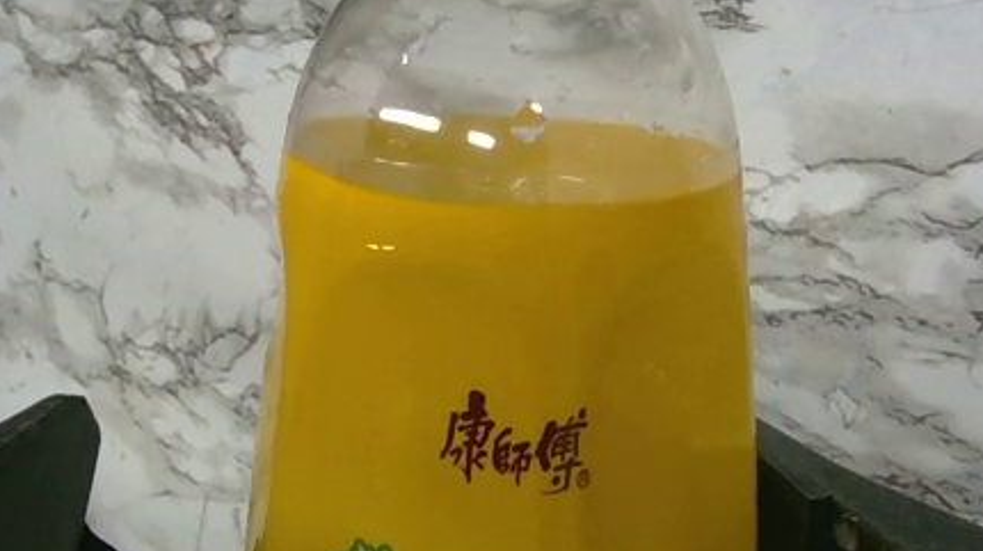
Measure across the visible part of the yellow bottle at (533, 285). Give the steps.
True size: about 4.7 cm
Endpoints: (282, 285), (746, 285)
Size in pixels = 746 - 282 = 464 px
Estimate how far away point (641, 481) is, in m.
0.094
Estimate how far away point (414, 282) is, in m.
0.091
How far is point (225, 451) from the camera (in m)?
0.404
